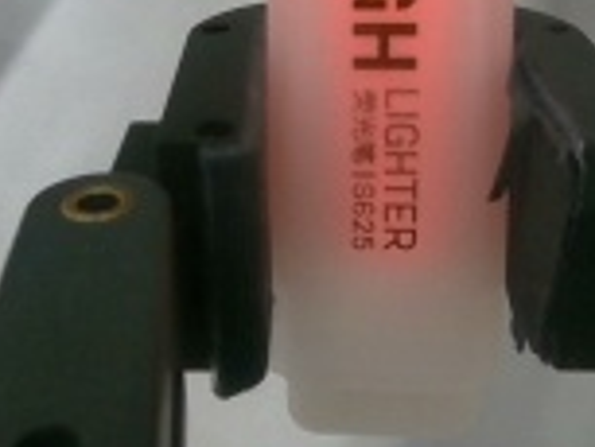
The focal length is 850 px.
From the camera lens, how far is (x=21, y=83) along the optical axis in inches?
7.90

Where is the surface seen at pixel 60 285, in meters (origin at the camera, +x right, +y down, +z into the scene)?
(-0.018, 0.005, 0.066)

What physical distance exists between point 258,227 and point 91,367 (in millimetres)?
26

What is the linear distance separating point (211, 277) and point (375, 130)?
22mm

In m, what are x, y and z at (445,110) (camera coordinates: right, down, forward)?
(0.015, -0.012, 0.085)

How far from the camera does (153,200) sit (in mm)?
77

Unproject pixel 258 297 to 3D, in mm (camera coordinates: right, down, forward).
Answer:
(-4, 7, 83)

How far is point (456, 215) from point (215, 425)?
88 mm

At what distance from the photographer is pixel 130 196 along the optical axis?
78 millimetres

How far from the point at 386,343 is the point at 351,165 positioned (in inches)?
0.85

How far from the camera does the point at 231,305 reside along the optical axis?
8.2 centimetres

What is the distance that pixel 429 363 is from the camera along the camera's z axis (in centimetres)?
9.6

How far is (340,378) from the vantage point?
98mm

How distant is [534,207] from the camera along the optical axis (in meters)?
0.09

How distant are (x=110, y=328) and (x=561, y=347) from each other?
4.5 cm

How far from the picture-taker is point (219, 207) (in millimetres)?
78

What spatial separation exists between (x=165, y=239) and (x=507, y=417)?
10.5 centimetres

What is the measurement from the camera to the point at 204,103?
0.08 metres
